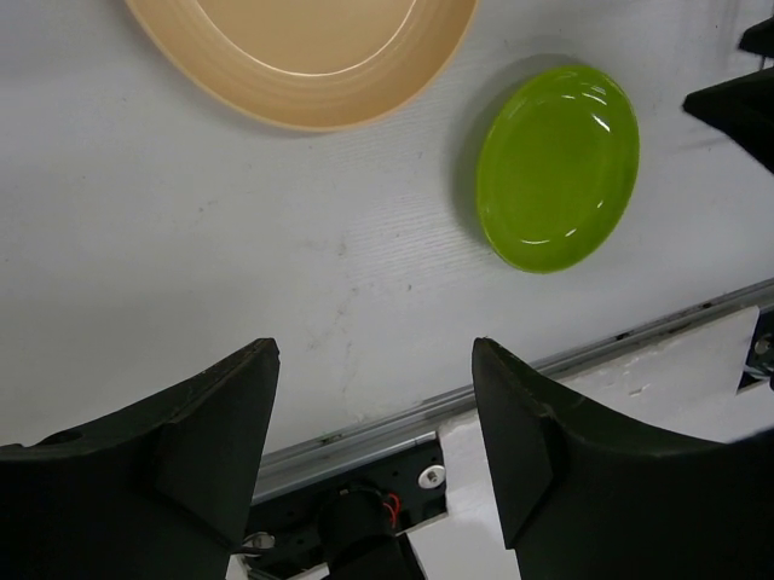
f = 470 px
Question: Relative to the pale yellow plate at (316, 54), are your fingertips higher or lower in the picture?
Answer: lower

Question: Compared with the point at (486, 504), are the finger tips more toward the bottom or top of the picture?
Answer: top

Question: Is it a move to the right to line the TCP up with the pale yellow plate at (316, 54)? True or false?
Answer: false

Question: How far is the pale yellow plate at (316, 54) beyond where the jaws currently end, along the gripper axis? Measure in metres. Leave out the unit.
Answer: 0.20

